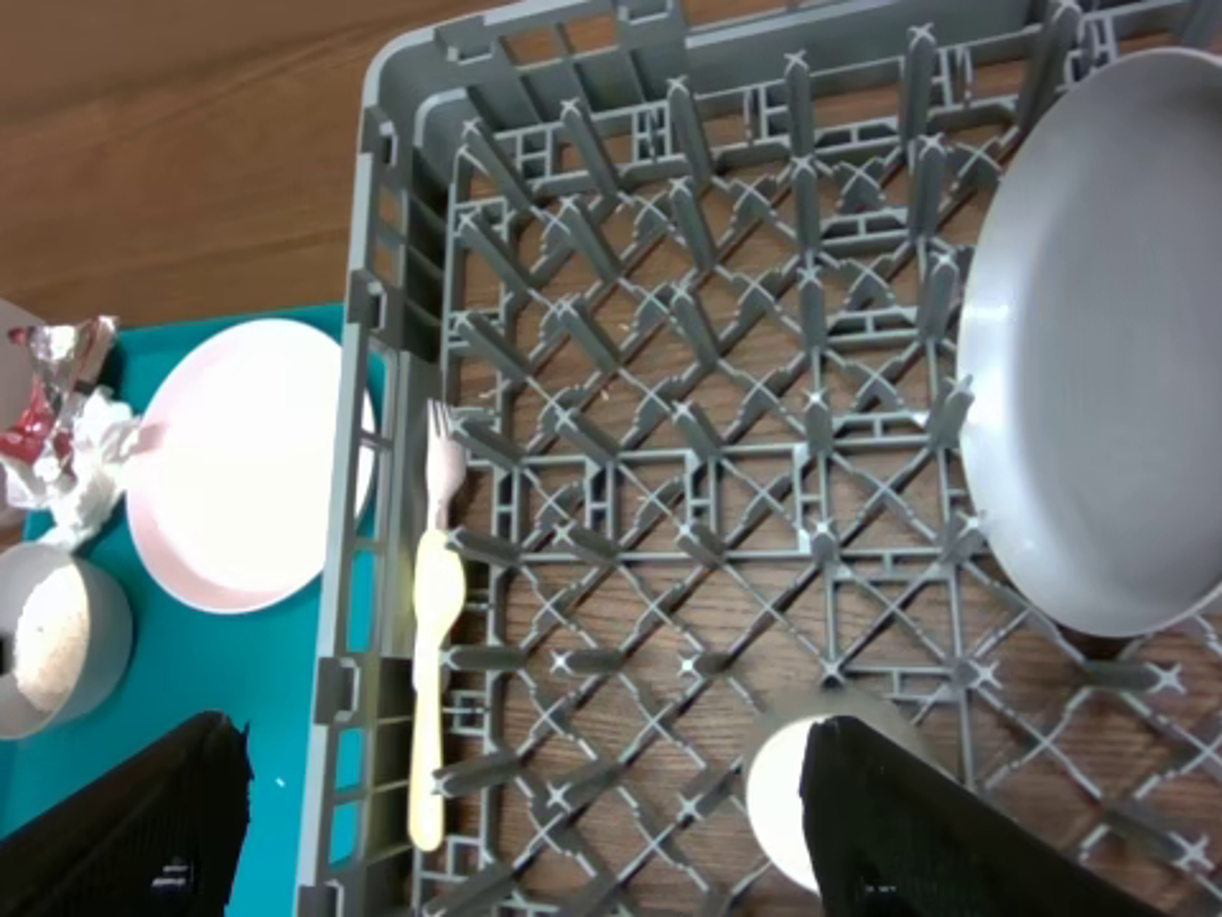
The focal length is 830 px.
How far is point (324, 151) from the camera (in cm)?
58.2
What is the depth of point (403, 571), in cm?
42.0
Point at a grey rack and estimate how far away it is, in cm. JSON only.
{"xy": [673, 199], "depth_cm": 40.6}
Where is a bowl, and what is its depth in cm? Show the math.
Location: (1149, 319)
Opposite edges: (1150, 52), (1150, 630)
Size in the image = 630 - 52 = 578 px
Real size ~ 17.2 cm
Distance from the camera = focal length * real size / size in the image = 830 * 17.2 / 578 = 24.7 cm
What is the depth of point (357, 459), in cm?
39.5
